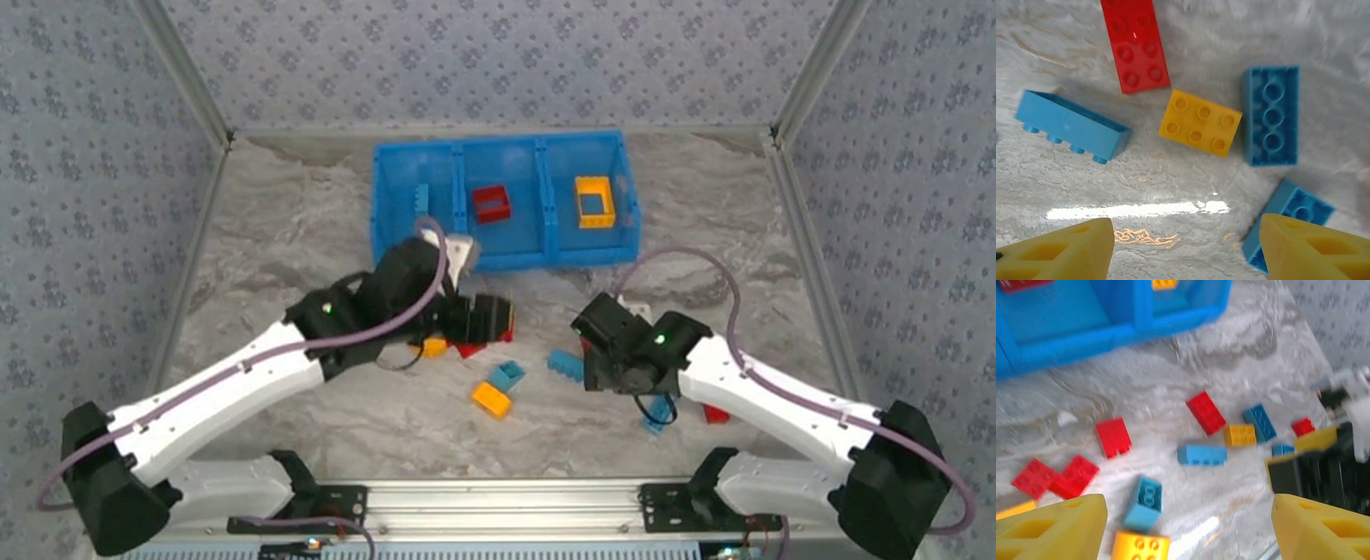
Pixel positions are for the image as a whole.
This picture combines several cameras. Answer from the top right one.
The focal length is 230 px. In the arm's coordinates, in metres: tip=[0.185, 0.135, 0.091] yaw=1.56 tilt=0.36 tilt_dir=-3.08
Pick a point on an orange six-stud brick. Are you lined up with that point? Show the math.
Orange six-stud brick: at (1200, 122)
Where the gripper would land: (1188, 179)
Offset right in the image ≈ 0.009 m
Offset up in the image ≈ 0.042 m
Image right, in the arm's axes = (cos(yaw), sin(yaw)) = (cos(1.56), sin(1.56)) = (0.011, 1.000)
Image up, in the arm's axes = (-sin(yaw), cos(yaw)) = (-1.000, 0.011)
Move = offset right × image right + offset up × image up = 0.009 × (0.011, 1.000) + 0.042 × (-1.000, 0.011) = (-0.042, 0.009) m
New position = tip + move = (0.185, 0.135) + (-0.042, 0.009) = (0.143, 0.144) m
Distance to move = √((-0.042)² + 0.009²) = 0.043 m
Lined up (within 0.02 m)? 0.043 ≥ 0.02, so no
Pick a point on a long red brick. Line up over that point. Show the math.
Long red brick: at (1135, 46)
Where the gripper would land: (1188, 179)
Offset right in the image ≈ -0.031 m
Offset up in the image ≈ 0.091 m
Image right, in the arm's axes = (cos(yaw), sin(yaw)) = (cos(1.56), sin(1.56)) = (0.011, 1.000)
Image up, in the arm's axes = (-sin(yaw), cos(yaw)) = (-1.000, 0.011)
Move = offset right × image right + offset up × image up = -0.031 × (0.011, 1.000) + 0.091 × (-1.000, 0.011) = (-0.091, -0.030) m
New position = tip + move = (0.185, 0.135) + (-0.091, -0.030) = (0.094, 0.105) m
Distance to move = √((-0.091)² + (-0.030)²) = 0.096 m
Lined up before the move (within 0.02 m)? 0.096 ≥ 0.02, so no
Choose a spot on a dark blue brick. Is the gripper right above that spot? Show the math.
Dark blue brick: at (1270, 114)
Where the gripper would land: (1188, 179)
Offset right in the image ≈ 0.056 m
Offset up in the image ≈ 0.046 m
Image right, in the arm's axes = (cos(yaw), sin(yaw)) = (cos(1.56), sin(1.56)) = (0.011, 1.000)
Image up, in the arm's axes = (-sin(yaw), cos(yaw)) = (-1.000, 0.011)
Move = offset right × image right + offset up × image up = 0.056 × (0.011, 1.000) + 0.046 × (-1.000, 0.011) = (-0.045, 0.057) m
New position = tip + move = (0.185, 0.135) + (-0.045, 0.057) = (0.140, 0.192) m
Distance to move = √((-0.045)² + 0.057²) = 0.073 m
Lined up (within 0.02 m)? 0.073 ≥ 0.02, so no
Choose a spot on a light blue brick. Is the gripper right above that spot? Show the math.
Light blue brick: at (1072, 126)
Where the gripper would land: (1188, 179)
Offset right in the image ≈ -0.068 m
Offset up in the image ≈ 0.041 m
Image right, in the arm's axes = (cos(yaw), sin(yaw)) = (cos(1.56), sin(1.56)) = (0.011, 1.000)
Image up, in the arm's axes = (-sin(yaw), cos(yaw)) = (-1.000, 0.011)
Move = offset right × image right + offset up × image up = -0.068 × (0.011, 1.000) + 0.041 × (-1.000, 0.011) = (-0.042, -0.068) m
New position = tip + move = (0.185, 0.135) + (-0.042, -0.068) = (0.143, 0.067) m
Distance to move = √((-0.042)² + (-0.068)²) = 0.080 m
Lined up (within 0.02 m)? 0.080 ≥ 0.02, so no
